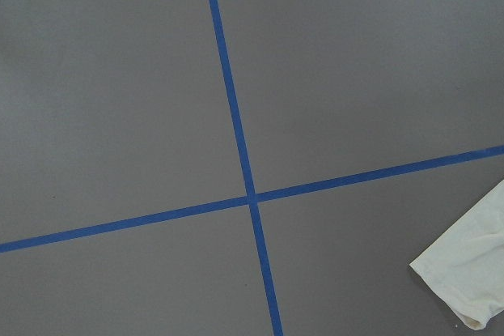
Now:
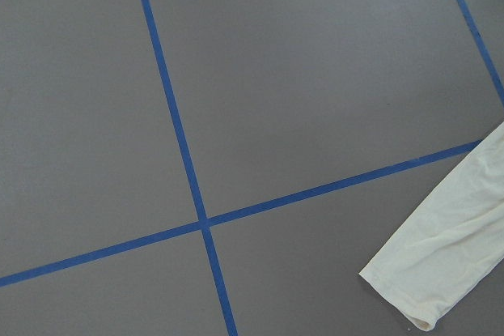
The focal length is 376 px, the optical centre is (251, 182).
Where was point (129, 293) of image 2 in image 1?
[173, 262]
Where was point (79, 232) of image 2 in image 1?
[126, 197]
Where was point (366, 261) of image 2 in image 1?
[418, 252]
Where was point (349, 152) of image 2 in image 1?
[411, 137]
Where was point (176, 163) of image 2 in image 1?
[228, 134]
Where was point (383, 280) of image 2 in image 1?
[435, 274]
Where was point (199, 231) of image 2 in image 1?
[246, 206]
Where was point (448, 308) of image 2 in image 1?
[501, 308]
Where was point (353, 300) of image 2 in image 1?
[401, 291]
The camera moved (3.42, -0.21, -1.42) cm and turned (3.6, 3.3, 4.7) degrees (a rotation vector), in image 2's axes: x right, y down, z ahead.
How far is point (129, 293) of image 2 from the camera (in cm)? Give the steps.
Same point in image 1: (173, 262)
Lens distortion: small
Corrected for the turn = (173, 262) rotated by (-3.6, -3.3, -4.7) degrees = (157, 296)
Shift in x = 157 - 129 = 28 px
Pixels from centre = 157 - 251 = -94 px
Depth = (focal length × move right - pixels from centre × move ahead) / shift = (376 × 3.42 - (-94) × (-1.42)) / 28 = (1285.92 - 133.48) / 28 = 1152.44 / 28 = 41.2 cm
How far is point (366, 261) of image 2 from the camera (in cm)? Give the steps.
Same point in image 1: (418, 252)
Lens distortion: small
Corrected for the turn = (418, 252) rotated by (-3.6, -3.3, -4.7) degrees = (401, 262)
Shift in x = 401 - 366 = 35 px
Pixels from centre = 401 - 251 = 150 px
Depth = (focal length × move right - pixels from centre × move ahead) / shift = (376 × 3.42 - 150 × (-1.42)) / 35 = (1285.92 - (-213)) / 35 = 1498.92 / 35 = 42.8 cm
